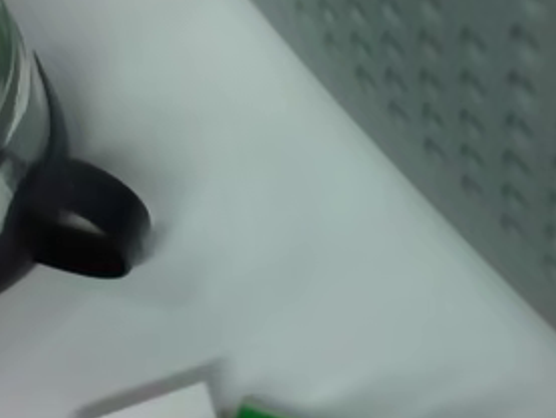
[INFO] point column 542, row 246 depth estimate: 200 millimetres.
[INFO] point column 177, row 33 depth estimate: 282 millimetres.
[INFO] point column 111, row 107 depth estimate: 275 millimetres.
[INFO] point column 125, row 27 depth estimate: 286 millimetres.
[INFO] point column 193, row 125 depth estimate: 269 millimetres.
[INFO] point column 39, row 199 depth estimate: 235 millimetres.
